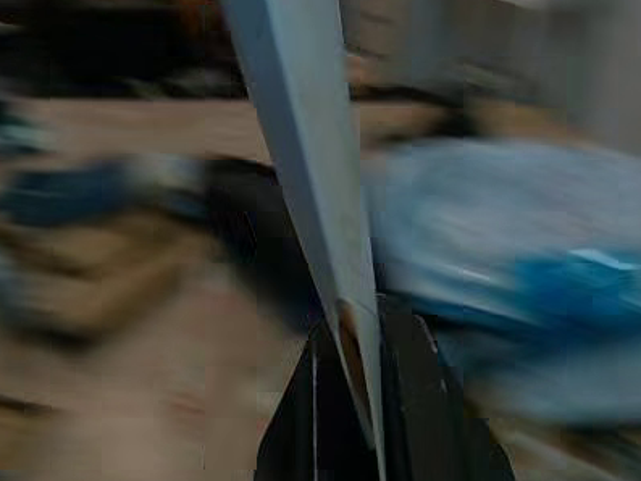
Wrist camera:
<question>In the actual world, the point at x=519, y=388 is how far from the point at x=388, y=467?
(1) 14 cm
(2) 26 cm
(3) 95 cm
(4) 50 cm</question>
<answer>2</answer>
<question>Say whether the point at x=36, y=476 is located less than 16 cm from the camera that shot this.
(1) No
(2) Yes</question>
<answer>1</answer>
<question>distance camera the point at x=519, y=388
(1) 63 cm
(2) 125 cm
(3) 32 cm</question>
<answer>3</answer>
